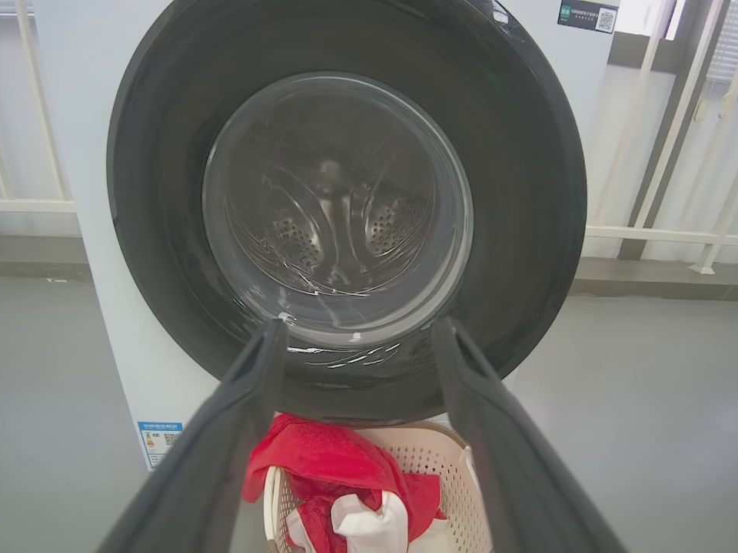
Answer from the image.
**how far is the point at column 367, row 273 from the point at column 295, row 129 in real life
I need it in cm.**
20.7 cm

**the point at column 580, row 295 or the point at column 276, row 509 nearer to camera**
the point at column 276, row 509

**what's the real distance the point at column 276, row 509 to the white railing at column 713, row 231
I need it in cm.**
196.8 cm

**What's the camera's distance to the white railing at column 713, row 231, in cm?**
154.5 cm

**What's the camera depth reading for the point at column 358, row 230, in cm?**
50.4 cm

**How far away from the viewer does the point at column 367, row 273 sit, in cm?**
52.5 cm

